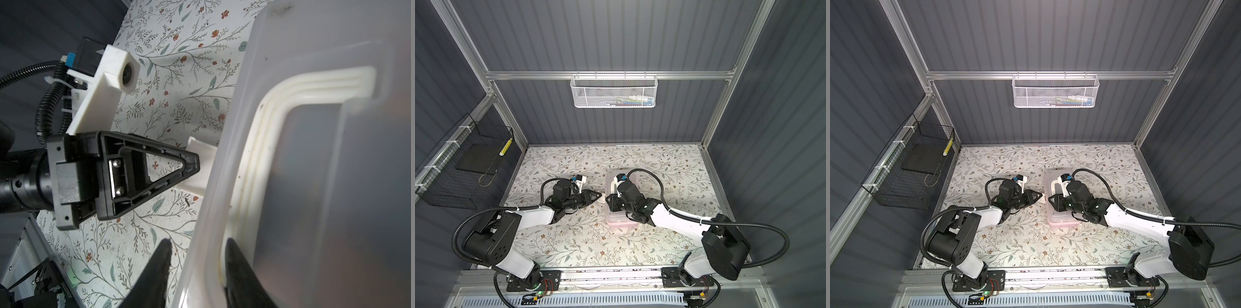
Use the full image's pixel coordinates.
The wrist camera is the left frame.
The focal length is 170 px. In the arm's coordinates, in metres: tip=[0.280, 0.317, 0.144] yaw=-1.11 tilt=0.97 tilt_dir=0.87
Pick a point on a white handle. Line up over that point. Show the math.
White handle: pixel (267, 120)
Spot straight below the gripper: (206, 246)
Gap right in the picture ~ 0.046 m
Gap up in the picture ~ 0.063 m
Picture right, in the arm's axes = (cos(yaw), sin(yaw)) = (cos(-1.11), sin(-1.11)) = (0.445, -0.896)
Picture up, in the arm's axes = (-sin(yaw), cos(yaw)) = (0.896, 0.445)
Move = gap right * picture right + gap up * picture up = 0.046 * (0.445, -0.896) + 0.063 * (0.896, 0.445) = (0.077, -0.013) m
New position = tip + move = (0.280, 0.317) + (0.077, -0.013) = (0.357, 0.304) m
Length of the move = sqrt(0.077**2 + (-0.013)**2) = 0.078 m
Lined up before moving (within 0.02 m)? 0.078 >= 0.02, so no
